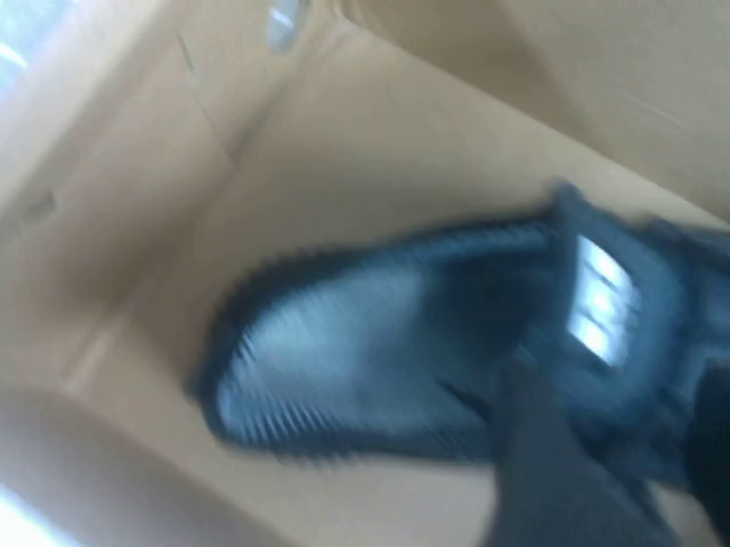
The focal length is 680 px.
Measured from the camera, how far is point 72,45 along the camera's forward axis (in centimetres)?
17.2

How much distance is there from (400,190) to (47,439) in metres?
0.175

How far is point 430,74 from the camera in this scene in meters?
0.302

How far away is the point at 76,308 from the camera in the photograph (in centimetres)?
25.1

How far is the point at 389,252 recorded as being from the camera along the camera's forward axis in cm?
22.4

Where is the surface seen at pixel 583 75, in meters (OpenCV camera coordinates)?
(0.084, -0.075, 0.254)

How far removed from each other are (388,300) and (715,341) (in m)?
0.102

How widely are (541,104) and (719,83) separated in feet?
0.250

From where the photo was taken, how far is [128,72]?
191 millimetres

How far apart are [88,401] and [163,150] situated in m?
0.109

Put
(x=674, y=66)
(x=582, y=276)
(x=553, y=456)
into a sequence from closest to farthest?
(x=553, y=456) < (x=582, y=276) < (x=674, y=66)

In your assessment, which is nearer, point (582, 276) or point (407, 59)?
point (582, 276)

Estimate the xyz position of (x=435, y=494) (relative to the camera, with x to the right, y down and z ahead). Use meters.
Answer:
(0.031, 0.083, 0.267)

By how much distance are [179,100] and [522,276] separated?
0.128 m

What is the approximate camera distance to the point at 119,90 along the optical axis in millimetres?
192

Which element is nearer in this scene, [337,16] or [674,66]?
[674,66]

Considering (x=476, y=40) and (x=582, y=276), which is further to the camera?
(x=476, y=40)

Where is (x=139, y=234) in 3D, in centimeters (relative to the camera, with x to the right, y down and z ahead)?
(-8.1, -1.8, 26.0)

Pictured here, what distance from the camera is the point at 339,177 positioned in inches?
11.54

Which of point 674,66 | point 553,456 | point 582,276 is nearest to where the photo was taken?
point 553,456

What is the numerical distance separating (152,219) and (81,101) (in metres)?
0.088

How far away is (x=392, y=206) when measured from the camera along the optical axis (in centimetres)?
29.0

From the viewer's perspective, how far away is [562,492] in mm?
75
